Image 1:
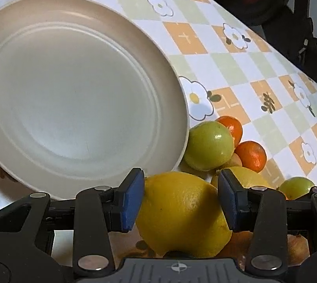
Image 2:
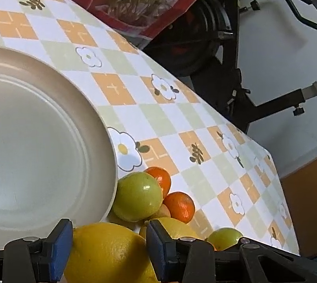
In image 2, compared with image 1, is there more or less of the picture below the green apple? less
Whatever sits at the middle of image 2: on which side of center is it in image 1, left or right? right
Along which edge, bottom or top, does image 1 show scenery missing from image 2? bottom
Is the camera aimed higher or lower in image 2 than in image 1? higher
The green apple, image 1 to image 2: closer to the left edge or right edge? left edge
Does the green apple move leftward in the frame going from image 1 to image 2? yes
